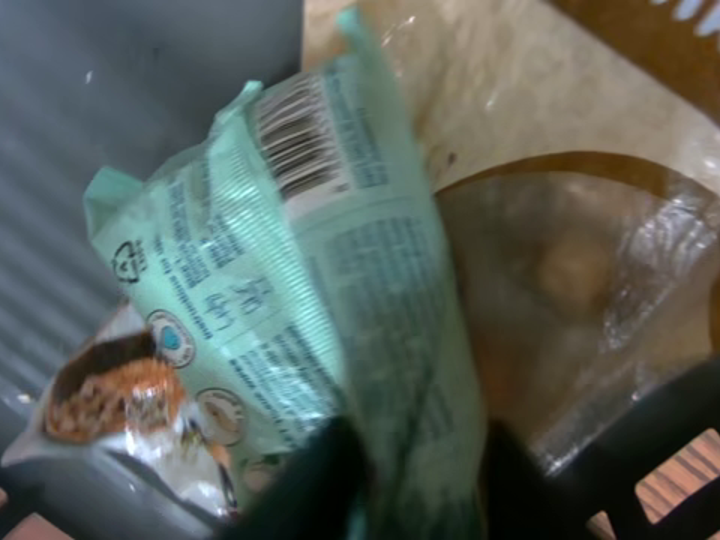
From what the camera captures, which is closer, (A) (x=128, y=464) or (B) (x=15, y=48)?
(B) (x=15, y=48)

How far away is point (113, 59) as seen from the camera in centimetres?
14.3

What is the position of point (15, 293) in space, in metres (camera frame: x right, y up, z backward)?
(-0.117, -0.008, -0.176)

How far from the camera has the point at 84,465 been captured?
0.191 m

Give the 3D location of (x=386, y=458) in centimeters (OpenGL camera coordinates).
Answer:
(0.4, -3.0, -7.8)

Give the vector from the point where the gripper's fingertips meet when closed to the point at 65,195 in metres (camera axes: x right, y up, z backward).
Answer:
(-0.100, 0.057, -0.066)

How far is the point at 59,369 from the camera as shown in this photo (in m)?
0.180

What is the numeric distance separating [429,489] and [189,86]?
120mm

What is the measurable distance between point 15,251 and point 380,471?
0.507 ft

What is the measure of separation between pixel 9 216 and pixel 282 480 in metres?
0.151

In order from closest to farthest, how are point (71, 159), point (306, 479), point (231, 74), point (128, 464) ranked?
point (306, 479) < point (231, 74) < point (71, 159) < point (128, 464)

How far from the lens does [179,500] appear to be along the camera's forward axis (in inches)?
7.37

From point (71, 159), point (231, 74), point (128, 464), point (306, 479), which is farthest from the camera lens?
point (128, 464)

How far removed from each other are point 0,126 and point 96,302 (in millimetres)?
60

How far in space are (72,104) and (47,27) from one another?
0.021 metres

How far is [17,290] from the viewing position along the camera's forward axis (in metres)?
0.176

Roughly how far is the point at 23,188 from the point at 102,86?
0.150 feet

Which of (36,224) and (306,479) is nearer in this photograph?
(306,479)

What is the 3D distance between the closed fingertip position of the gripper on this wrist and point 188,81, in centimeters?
11.1

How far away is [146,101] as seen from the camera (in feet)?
0.471

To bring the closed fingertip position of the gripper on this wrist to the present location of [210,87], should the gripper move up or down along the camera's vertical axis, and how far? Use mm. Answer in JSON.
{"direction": "up", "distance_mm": 84}

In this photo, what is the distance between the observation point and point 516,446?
77mm

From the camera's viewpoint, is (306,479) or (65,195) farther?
(65,195)

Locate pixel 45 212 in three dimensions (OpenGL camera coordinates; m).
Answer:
(-0.099, 0.018, -0.164)

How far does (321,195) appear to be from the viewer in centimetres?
8.0

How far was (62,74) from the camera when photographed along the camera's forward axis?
0.148 metres

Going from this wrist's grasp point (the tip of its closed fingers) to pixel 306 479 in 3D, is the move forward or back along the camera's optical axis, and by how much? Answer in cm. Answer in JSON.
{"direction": "back", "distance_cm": 2.7}
